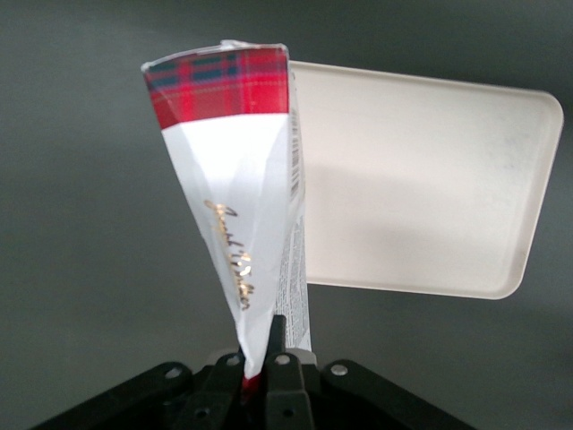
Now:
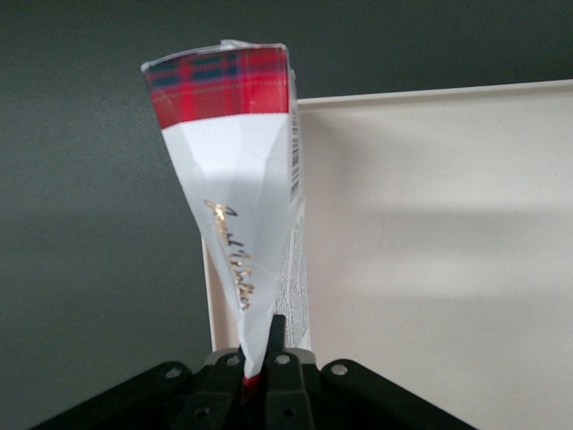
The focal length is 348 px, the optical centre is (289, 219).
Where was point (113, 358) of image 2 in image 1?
[176, 202]
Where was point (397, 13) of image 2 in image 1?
[375, 29]
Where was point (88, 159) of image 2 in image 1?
hidden
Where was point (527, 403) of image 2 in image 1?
[406, 254]
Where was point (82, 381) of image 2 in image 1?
[153, 214]
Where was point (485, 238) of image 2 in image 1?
[400, 161]
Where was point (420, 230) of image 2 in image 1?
[367, 151]
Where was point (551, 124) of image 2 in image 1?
[442, 105]
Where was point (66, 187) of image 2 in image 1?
hidden
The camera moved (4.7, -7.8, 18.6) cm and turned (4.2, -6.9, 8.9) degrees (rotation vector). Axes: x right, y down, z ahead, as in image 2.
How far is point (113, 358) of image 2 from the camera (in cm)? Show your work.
Match in image 1: (176, 202)
Lens distortion: small
Without the rotation = (176, 202) rotated by (-4.2, 6.9, -8.9) degrees = (221, 242)
Disparity in y = 242 - 358 = -116 px
Pixels from centre = 242 - 219 = 23 px
Depth = (focal length * move down - pixels from centre * move ahead) / disparity = (348 * (-7.8) - 23 * 18.6) / (-116) = (-2714.4 - 427.8) / (-116) = -3142.2 / (-116) = 27.1 cm
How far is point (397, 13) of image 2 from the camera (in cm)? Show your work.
Match in image 1: (375, 29)
Lens distortion: small
Without the rotation = (375, 29) rotated by (-4.2, 6.9, -8.9) degrees = (388, 41)
Disparity in y = 41 - 13 = 28 px
Pixels from centre = 41 - 219 = -178 px
Depth = (focal length * move down - pixels from centre * move ahead) / disparity = (348 * (-7.8) - (-178) * 18.6) / 28 = (-2714.4 - (-3310.8)) / 28 = 596.4 / 28 = 21.3 cm
